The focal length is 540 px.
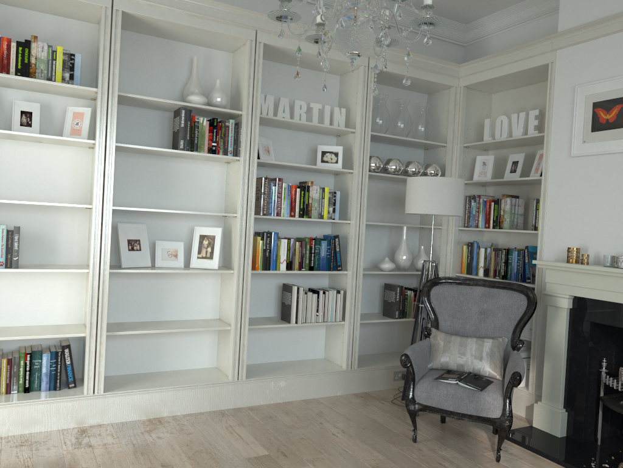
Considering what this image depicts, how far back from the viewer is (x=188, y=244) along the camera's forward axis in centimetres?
406

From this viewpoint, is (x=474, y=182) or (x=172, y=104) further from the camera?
(x=474, y=182)

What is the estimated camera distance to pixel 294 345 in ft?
14.9

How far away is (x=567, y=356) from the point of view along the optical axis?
11.9 feet

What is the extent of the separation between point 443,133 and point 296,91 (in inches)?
55.7

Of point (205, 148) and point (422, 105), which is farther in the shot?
point (422, 105)

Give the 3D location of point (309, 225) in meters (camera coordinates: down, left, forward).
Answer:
(-0.07, 0.02, 4.55)

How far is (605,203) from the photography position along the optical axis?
3.55 meters

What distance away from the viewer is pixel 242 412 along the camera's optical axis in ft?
12.5

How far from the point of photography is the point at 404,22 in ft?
16.0

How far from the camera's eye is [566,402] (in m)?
3.61

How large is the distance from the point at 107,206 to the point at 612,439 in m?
3.65

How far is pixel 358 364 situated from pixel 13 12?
356 cm

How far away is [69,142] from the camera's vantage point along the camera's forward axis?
3.44 metres

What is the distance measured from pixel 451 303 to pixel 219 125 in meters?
2.06

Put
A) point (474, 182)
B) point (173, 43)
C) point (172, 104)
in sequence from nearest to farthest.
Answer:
point (172, 104), point (173, 43), point (474, 182)

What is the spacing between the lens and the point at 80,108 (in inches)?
139

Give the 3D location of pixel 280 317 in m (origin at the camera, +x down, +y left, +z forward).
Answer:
(0.68, 0.25, 4.42)

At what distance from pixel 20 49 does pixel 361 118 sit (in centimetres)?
241

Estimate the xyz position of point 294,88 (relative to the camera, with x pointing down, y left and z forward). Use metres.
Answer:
(-1.19, 0.14, 4.43)

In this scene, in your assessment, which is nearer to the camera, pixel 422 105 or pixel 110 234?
pixel 110 234

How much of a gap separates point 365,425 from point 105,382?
1794mm

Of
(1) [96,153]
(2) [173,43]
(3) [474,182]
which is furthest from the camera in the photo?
(3) [474,182]
